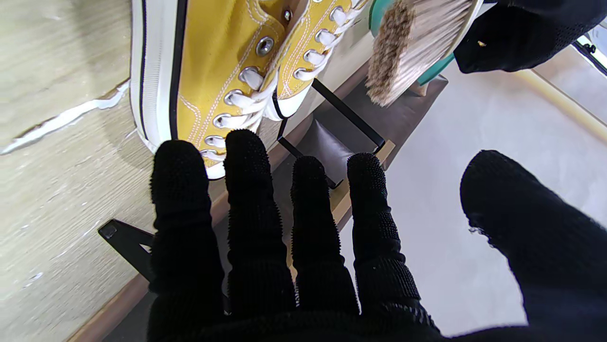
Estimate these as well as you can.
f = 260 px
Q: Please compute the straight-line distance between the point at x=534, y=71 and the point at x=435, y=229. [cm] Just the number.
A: 65.7
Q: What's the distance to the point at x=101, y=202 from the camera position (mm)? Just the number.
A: 205
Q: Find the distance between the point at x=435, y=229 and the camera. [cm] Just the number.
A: 56.3
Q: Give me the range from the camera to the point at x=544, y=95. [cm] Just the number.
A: 77.8
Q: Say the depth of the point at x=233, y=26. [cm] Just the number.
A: 11.7
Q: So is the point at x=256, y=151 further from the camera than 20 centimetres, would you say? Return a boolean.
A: false
